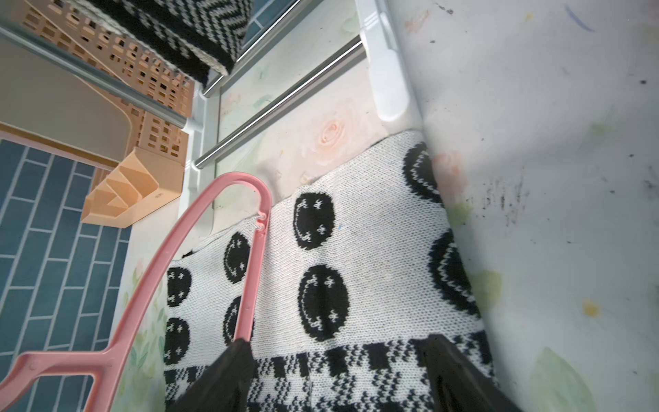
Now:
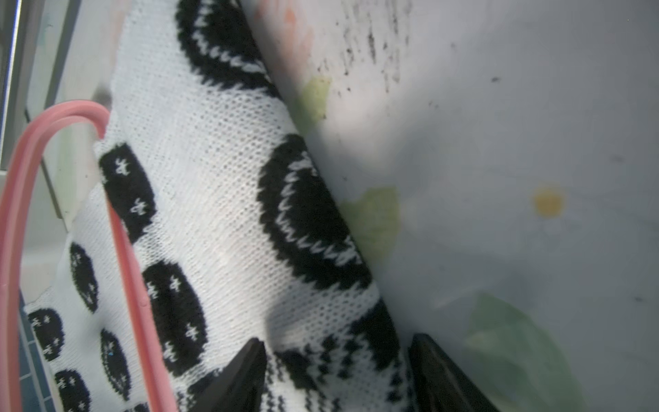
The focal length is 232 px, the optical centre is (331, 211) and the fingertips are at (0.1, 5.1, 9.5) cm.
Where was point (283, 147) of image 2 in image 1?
[447, 234]
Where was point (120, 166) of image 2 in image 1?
[317, 203]
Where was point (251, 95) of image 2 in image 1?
[435, 205]
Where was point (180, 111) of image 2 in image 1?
[391, 198]
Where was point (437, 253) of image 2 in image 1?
[522, 317]
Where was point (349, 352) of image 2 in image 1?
[468, 348]
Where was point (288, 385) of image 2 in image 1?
[411, 364]
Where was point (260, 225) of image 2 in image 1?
[427, 267]
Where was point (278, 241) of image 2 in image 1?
[436, 278]
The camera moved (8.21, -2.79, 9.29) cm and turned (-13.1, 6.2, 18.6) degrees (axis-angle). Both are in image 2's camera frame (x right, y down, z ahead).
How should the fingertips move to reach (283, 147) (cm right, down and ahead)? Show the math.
Match in image 1: (447, 234)
Lens distortion: small
Without the rotation = (447, 234) rotated by (13.1, -6.2, -18.6) degrees = (412, 148)
Parallax in x = 412 - 283 = 129 px
Pixels from centre = 412 - 331 = 81 px
Depth = (focal length * move right - pixels from centre * move ahead) / parallax = (232 * 8.21 - 81 * 9.29) / 129 = (1904.72 - 752.49) / 129 = 1152.23 / 129 = 8.9 cm
Right of the camera ~ -1.8 cm
Down from the camera ~ -2.3 cm
Offset = (right, down, depth) - fingertips = (-1.8, -2.3, 8.9) - (0.1, 5.1, 9.5) = (-1.9, -7.4, -0.6) cm
If I closed now, would that point be between the fingertips? no
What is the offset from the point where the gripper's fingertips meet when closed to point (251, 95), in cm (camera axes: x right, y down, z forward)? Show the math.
Match in image 1: (435, 205)
Lens distortion: small
Without the rotation = (435, 205) rotated by (13.1, -6.2, -18.6) degrees = (395, 123)
Parallax in x = 395 - 251 = 144 px
Pixels from centre = 395 - 331 = 64 px
Depth = (focal length * move right - pixels from centre * move ahead) / parallax = (232 * 8.21 - 64 * 9.29) / 144 = (1904.72 - 594.56) / 144 = 1310.16 / 144 = 9.1 cm
Right of the camera ~ -3.1 cm
Down from the camera ~ -4.2 cm
Offset = (right, down, depth) - fingertips = (-3.1, -4.2, 9.1) - (0.1, 5.1, 9.5) = (-3.2, -9.3, -0.4) cm
If I closed now, would that point be between the fingertips? no
